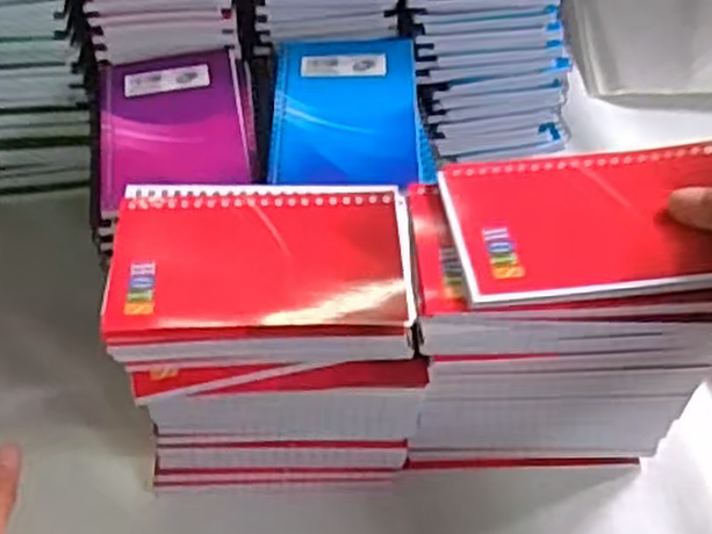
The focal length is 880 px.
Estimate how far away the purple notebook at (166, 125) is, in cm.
50.2
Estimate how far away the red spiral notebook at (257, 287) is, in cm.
40.8
